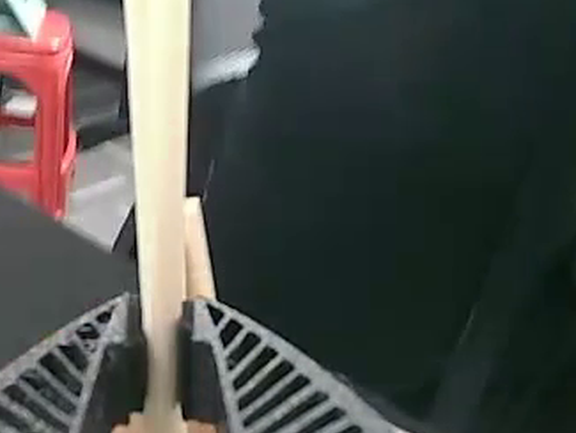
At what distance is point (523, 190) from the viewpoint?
61.6 cm

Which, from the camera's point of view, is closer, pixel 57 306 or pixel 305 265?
pixel 57 306

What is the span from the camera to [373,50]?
0.61 m

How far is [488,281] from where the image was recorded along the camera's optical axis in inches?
26.16

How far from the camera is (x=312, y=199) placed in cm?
69.6

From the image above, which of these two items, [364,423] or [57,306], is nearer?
[364,423]

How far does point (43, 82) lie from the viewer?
1173 mm

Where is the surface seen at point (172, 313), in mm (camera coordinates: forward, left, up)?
(125, 18, -15)

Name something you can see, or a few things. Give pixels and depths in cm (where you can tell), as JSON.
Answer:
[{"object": "red stool", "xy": [4, 89], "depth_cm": 129.8}, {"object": "black monitor", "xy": [420, 102], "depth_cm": 60.9}, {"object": "chopstick", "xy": [156, 118]}]

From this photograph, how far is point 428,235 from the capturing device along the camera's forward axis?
0.66 metres

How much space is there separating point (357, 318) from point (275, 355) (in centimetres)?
62.1

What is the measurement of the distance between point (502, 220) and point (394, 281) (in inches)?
4.24

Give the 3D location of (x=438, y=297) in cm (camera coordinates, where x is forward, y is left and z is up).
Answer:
(68.5, -12.4, -6.6)

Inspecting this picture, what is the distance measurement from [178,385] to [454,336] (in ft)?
1.95

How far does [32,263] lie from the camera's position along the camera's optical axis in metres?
0.42

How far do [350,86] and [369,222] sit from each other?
0.391 feet

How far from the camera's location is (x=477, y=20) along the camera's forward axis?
1.848ft

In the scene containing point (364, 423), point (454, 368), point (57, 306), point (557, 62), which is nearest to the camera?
point (364, 423)
